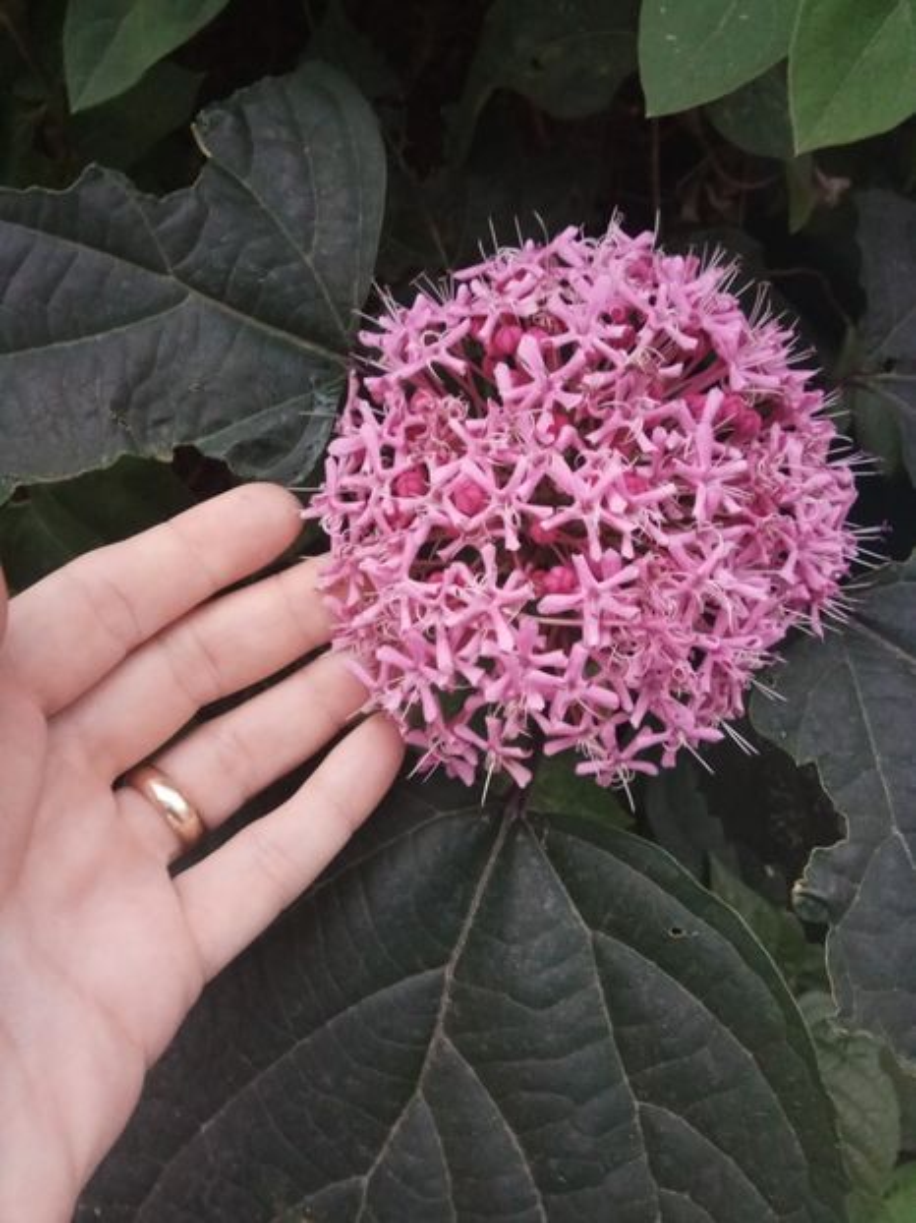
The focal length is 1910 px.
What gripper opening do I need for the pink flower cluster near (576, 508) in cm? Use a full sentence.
The width across the pink flower cluster near (576, 508) works out to 11.6 cm.
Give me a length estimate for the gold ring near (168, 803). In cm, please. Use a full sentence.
Measured end to end, the gold ring near (168, 803) is approximately 2.1 cm.
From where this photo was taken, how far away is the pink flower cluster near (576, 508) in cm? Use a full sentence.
The camera sees the pink flower cluster near (576, 508) at a depth of 37.0 cm.
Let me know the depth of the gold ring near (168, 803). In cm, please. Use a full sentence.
In camera coordinates, the gold ring near (168, 803) has a depth of 41.5 cm.
